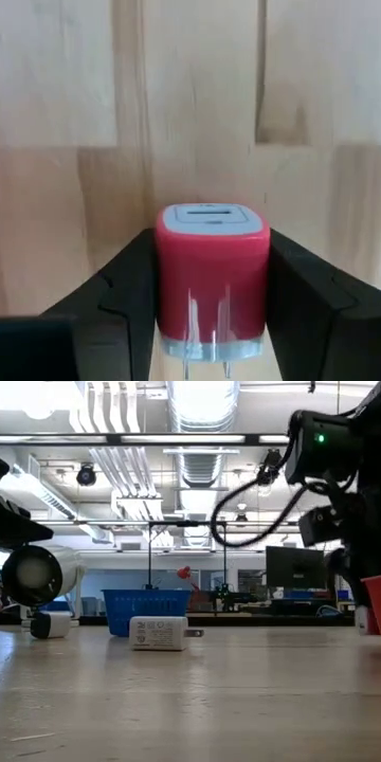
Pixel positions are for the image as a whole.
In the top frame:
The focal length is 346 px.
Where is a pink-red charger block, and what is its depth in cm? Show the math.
Location: (212, 278)
Opposite edges: (159, 283), (266, 283)
Apparent size = 266 - 159 = 107 px
Real size ~ 2.8 cm
Depth = focal length * real size / apparent size = 346 * 2.8 / 107 = 9.1 cm
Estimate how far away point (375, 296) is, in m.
0.064
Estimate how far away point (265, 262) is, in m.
0.088
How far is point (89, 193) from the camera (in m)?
0.122
